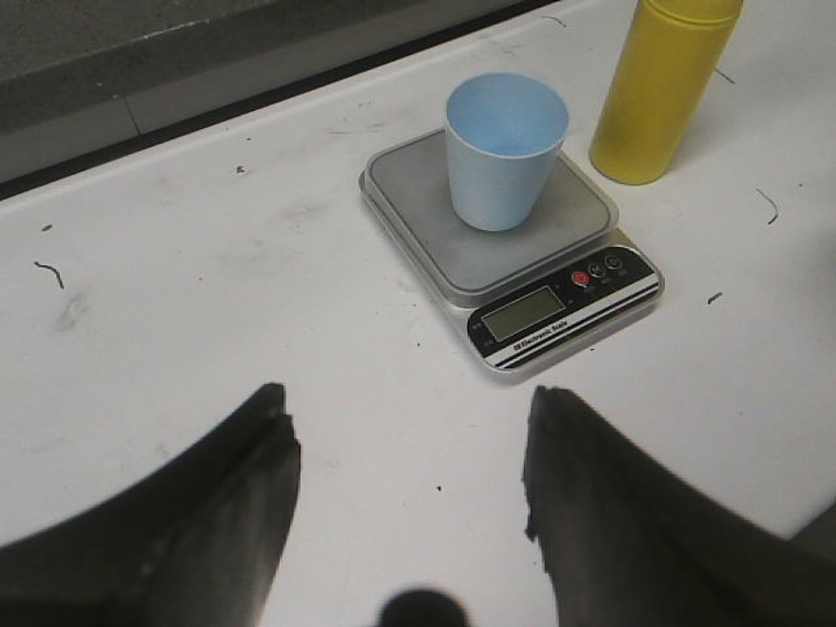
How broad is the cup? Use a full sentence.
To fit around the cup, the fingers should spread 0.065 metres.
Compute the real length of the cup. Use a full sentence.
Judging from the image, the cup is about 0.099 metres long.
